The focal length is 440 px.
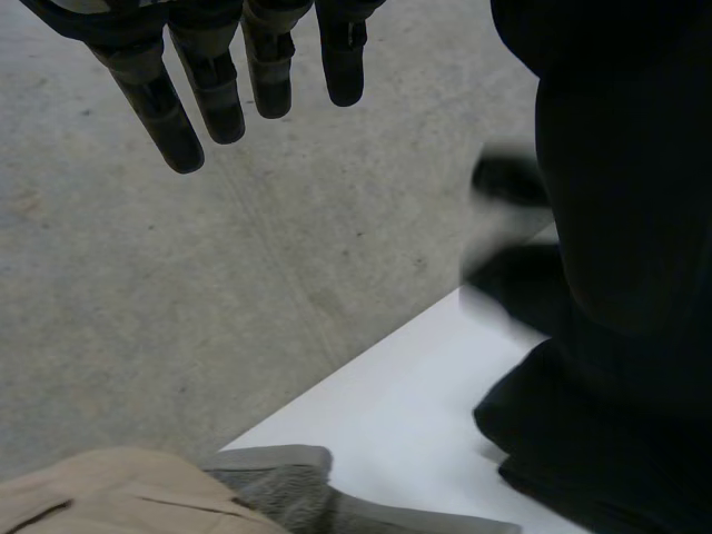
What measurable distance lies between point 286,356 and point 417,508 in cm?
38.9

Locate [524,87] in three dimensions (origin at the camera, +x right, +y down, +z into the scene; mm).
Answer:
(335, -368, 869)

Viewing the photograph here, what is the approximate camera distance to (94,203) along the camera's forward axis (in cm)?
57.4

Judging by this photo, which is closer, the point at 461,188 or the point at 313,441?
the point at 313,441

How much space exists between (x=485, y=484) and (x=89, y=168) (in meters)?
0.594

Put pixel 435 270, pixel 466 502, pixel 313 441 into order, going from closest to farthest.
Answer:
pixel 466 502, pixel 313 441, pixel 435 270

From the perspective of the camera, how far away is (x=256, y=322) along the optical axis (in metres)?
0.646

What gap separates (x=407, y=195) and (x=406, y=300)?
18.2 cm

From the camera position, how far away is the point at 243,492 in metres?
0.288

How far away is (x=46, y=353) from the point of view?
54.5 cm

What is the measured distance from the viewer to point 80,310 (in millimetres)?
562

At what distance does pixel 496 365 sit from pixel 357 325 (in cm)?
30.4

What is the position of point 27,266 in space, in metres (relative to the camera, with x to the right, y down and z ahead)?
(-0.414, -0.005, 0.543)

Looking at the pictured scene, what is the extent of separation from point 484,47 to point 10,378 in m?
0.927

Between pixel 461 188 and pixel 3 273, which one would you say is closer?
pixel 3 273

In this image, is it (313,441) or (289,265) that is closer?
(313,441)

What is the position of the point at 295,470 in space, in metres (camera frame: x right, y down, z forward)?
(-0.043, 0.140, 0.305)

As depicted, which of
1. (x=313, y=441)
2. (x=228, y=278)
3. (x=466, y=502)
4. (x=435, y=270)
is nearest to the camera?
(x=466, y=502)

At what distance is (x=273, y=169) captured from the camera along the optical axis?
66.8 cm

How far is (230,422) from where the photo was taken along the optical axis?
0.624 meters

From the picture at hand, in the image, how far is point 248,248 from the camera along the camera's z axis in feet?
2.124

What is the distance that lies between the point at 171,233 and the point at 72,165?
0.486 feet

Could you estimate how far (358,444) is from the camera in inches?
16.73
